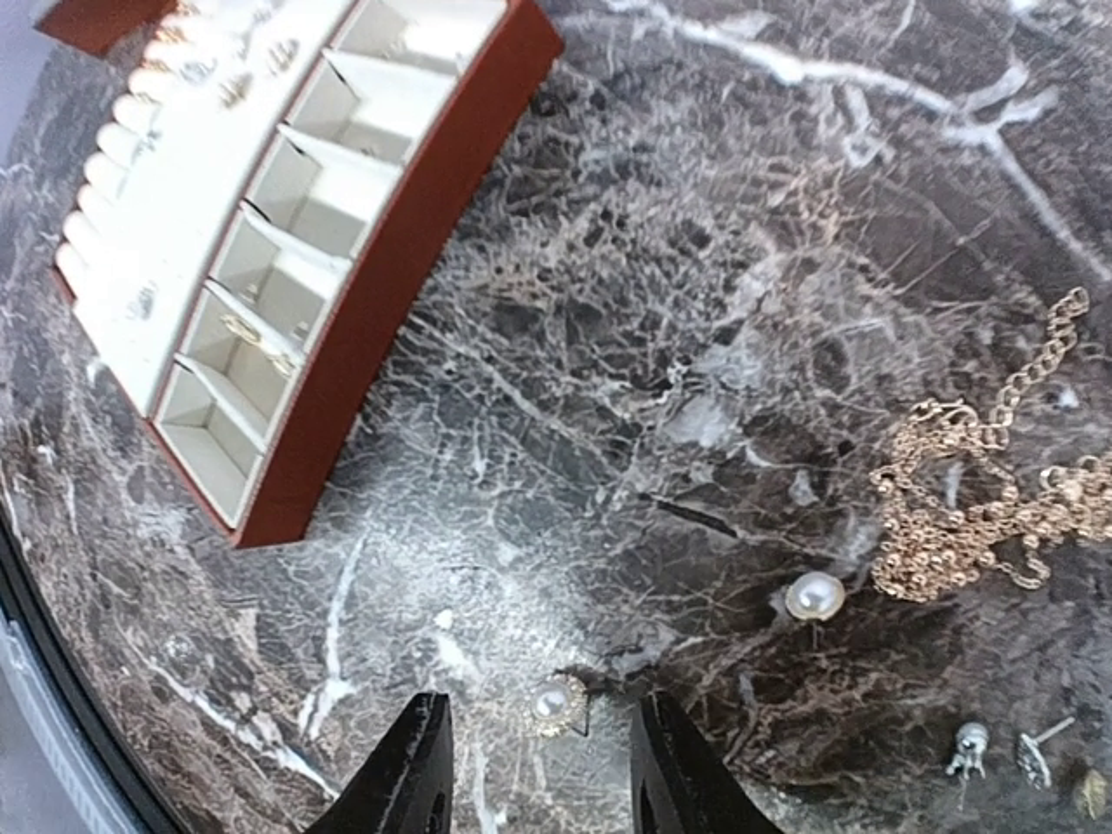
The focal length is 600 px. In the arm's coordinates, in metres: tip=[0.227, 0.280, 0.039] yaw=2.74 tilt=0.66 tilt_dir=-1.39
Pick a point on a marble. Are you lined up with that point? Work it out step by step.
Marble: at (767, 225)
Going straight down, the gripper lands at: (596, 668)
Error right in the picture ≈ 0.038 m
Error up in the picture ≈ 0.092 m
Picture right, in the arm's axes = (cos(yaw), sin(yaw)) = (cos(2.74), sin(2.74)) = (-0.920, 0.391)
Picture up, in the arm's axes = (-sin(yaw), cos(yaw)) = (-0.391, -0.920)
Move = error right * picture right + error up * picture up = 0.038 * (-0.920, 0.391) + 0.092 * (-0.391, -0.920) = (-0.071, -0.070) m
Goal = tip + move = (0.227, 0.280) + (-0.071, -0.070) = (0.156, 0.210) m
Distance to move = sqrt((-0.071)^2 + (-0.070)^2) = 0.100 m
Lined up (within 0.02 m)? 0.100 >= 0.02, so no
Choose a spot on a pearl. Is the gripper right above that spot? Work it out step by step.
Pearl: at (817, 595)
Going straight down, the gripper lands at: (596, 668)
Error right in the picture ≈ 0.045 m
Error up in the picture ≈ 0.019 m
Picture right, in the arm's axes = (cos(yaw), sin(yaw)) = (cos(2.74), sin(2.74)) = (-0.920, 0.391)
Picture up, in the arm's axes = (-sin(yaw), cos(yaw)) = (-0.391, -0.920)
Move = error right * picture right + error up * picture up = 0.045 * (-0.920, 0.391) + 0.019 * (-0.391, -0.920) = (-0.049, 0.000) m
Goal = tip + move = (0.227, 0.280) + (-0.049, 0.000) = (0.178, 0.280) m
Distance to move = sqrt((-0.049)^2 + 0.000^2) = 0.049 m
Lined up (within 0.02 m)? 0.049 >= 0.02, so no
